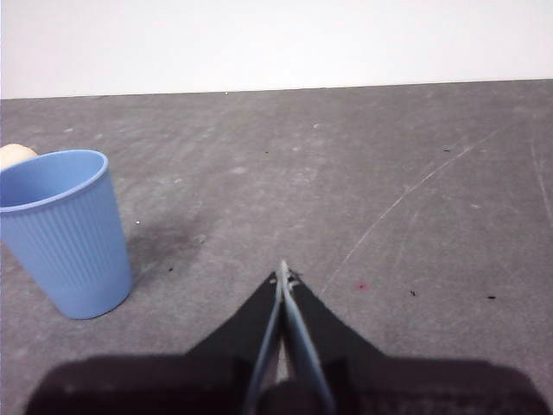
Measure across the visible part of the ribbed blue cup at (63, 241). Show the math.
True size ≈ 12.3 cm
Endpoints: (44, 155), (80, 318)
Size in pixels = √((80 - 44)² + (318 - 155)²) = 167 px
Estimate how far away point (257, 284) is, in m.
0.306
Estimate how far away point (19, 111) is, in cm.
77.6
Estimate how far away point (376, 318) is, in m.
0.266
